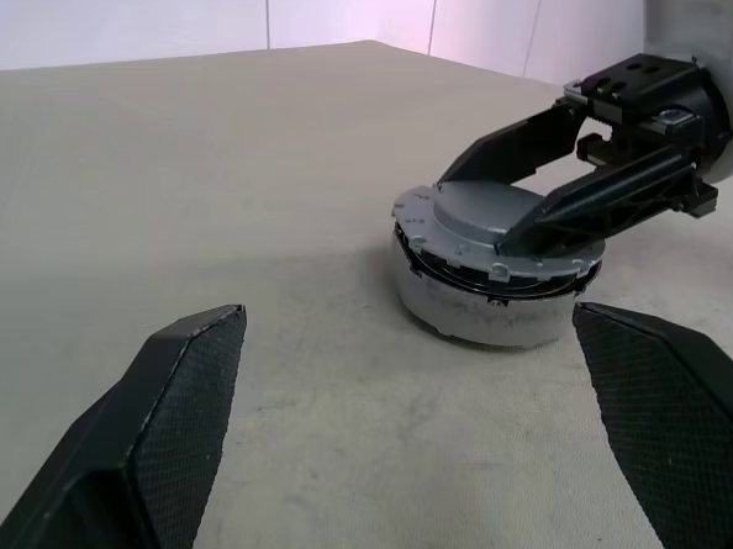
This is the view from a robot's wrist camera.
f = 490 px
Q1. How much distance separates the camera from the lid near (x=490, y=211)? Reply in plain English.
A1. That's 0.194 m.

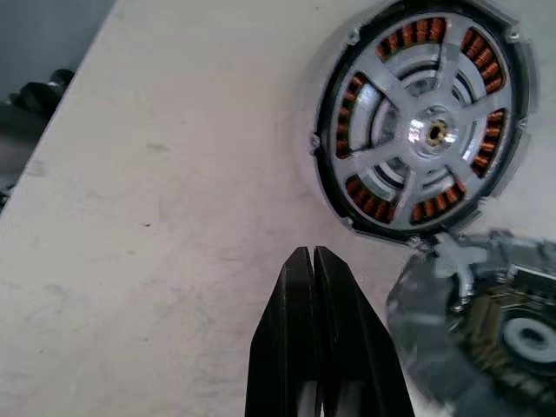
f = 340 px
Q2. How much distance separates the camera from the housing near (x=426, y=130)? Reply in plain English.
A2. That's 0.129 m.

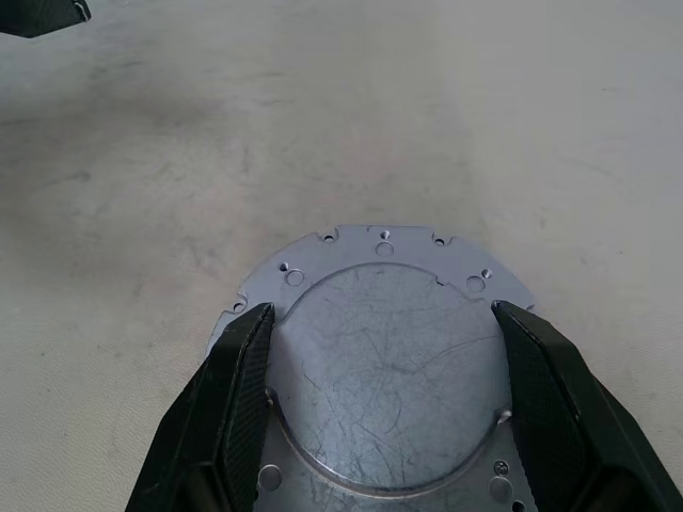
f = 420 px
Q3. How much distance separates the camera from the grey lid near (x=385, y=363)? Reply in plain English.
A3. That's 0.097 m.

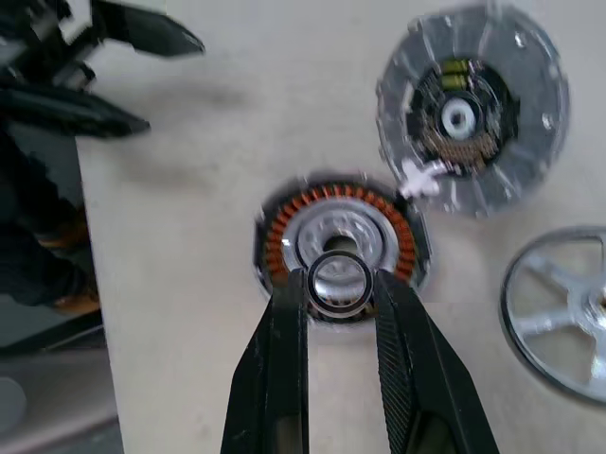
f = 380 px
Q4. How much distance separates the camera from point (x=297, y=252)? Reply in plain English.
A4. That's 0.183 m.

